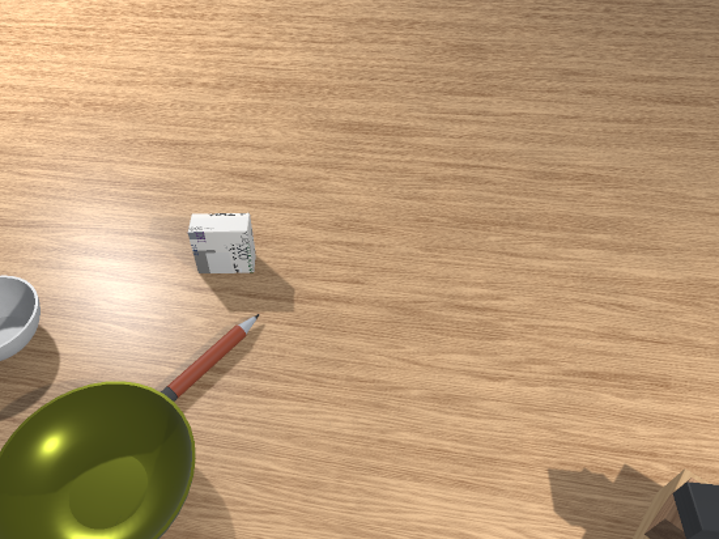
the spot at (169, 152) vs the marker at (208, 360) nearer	the marker at (208, 360)
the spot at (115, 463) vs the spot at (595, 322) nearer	the spot at (115, 463)
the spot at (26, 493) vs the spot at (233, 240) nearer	the spot at (26, 493)
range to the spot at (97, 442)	0.499m
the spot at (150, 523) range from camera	0.445m
